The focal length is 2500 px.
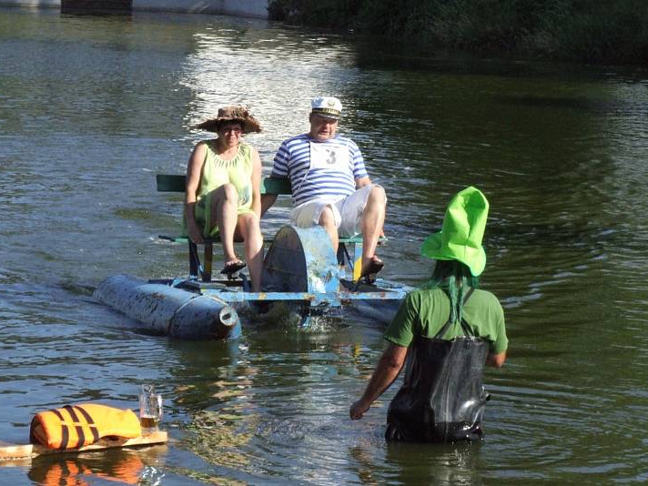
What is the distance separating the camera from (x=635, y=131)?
4317cm

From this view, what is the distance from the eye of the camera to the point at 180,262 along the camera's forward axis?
2202 centimetres

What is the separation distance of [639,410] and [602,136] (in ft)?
91.2

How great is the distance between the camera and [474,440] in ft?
40.3

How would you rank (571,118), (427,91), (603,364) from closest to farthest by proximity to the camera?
(603,364), (571,118), (427,91)

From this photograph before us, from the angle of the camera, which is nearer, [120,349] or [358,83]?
[120,349]

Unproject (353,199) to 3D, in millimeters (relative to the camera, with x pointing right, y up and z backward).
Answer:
(219, 320, -18492)

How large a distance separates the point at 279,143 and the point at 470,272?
84.5ft

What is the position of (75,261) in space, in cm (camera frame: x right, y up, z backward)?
(-217, -16, -2182)

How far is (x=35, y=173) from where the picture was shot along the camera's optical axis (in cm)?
3028

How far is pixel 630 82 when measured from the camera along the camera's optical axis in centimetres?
6472

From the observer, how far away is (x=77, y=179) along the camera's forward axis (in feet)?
97.8

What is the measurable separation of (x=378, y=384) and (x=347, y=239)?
707 centimetres

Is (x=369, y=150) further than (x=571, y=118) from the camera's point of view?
No

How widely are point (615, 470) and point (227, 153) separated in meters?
6.96

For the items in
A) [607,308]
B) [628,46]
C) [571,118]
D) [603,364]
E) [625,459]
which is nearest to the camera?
[625,459]

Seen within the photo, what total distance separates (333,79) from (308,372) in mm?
45856

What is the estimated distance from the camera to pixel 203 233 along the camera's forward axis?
18.5 metres

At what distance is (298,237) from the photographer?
17.6 meters

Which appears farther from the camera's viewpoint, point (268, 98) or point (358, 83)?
point (358, 83)

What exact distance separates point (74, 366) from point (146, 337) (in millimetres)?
1638

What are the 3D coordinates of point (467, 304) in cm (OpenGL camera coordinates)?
(66, -28, -1146)

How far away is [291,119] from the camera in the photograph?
43.5m
